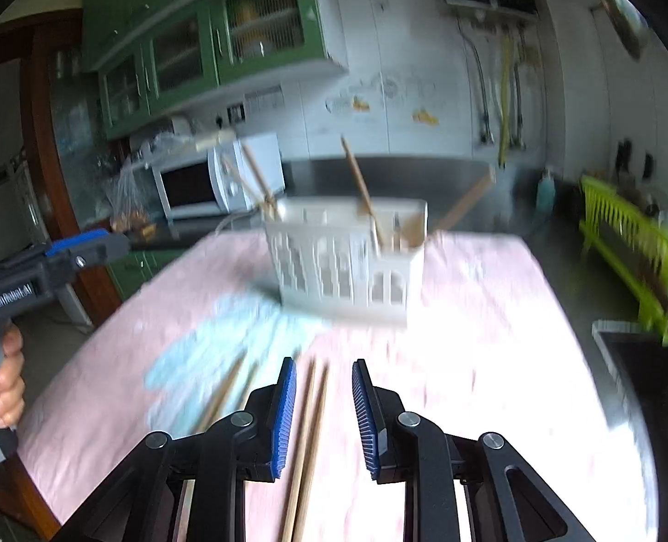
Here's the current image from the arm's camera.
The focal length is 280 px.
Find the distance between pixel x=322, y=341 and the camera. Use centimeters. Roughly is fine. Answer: Somewhere near 34 centimeters.
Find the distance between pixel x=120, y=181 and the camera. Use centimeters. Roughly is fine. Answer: Somewhere near 100 centimeters.
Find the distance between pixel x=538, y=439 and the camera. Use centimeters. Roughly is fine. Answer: Somewhere near 18 centimeters.
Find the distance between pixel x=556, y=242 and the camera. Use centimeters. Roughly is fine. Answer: Somewhere near 56 centimeters.
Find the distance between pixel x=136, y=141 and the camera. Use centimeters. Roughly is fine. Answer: Somewhere near 106 centimeters.
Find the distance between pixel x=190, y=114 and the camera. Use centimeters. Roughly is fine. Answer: Somewhere near 106 centimeters.
